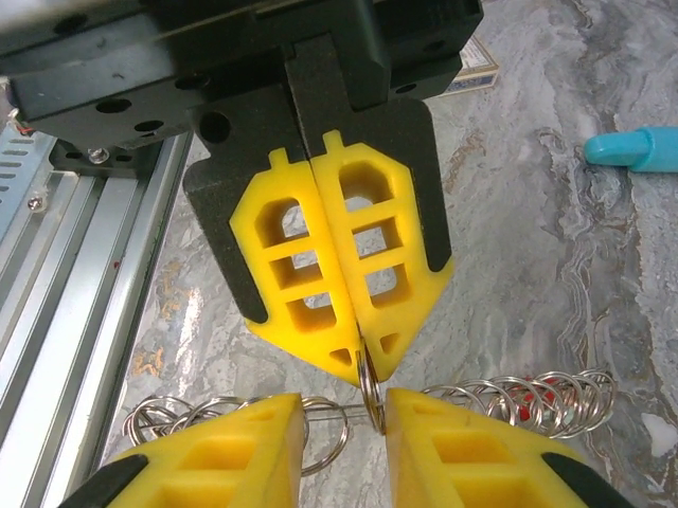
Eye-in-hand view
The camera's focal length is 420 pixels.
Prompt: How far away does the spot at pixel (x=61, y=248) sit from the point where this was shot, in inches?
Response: The spot at pixel (x=61, y=248) sits about 10.3 inches away.

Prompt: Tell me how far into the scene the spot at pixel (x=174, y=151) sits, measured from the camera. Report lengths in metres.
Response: Roughly 0.304 metres.

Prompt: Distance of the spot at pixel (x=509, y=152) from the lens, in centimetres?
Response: 31.4 centimetres.

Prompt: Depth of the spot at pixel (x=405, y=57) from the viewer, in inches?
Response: Roughly 4.3 inches.

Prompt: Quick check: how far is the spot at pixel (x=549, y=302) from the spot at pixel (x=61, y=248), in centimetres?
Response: That's roughly 30.8 centimetres.

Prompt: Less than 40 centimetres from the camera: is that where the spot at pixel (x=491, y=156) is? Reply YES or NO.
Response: YES.

